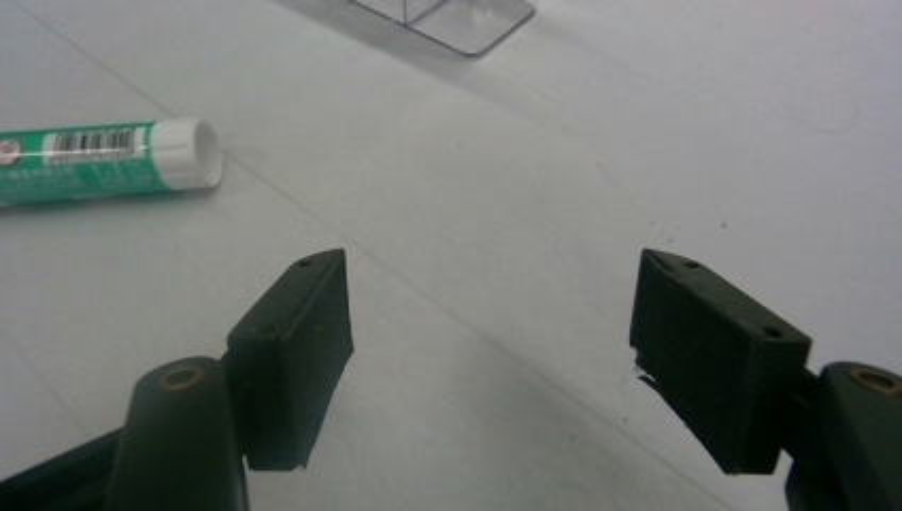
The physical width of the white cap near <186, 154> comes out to 0.023m.
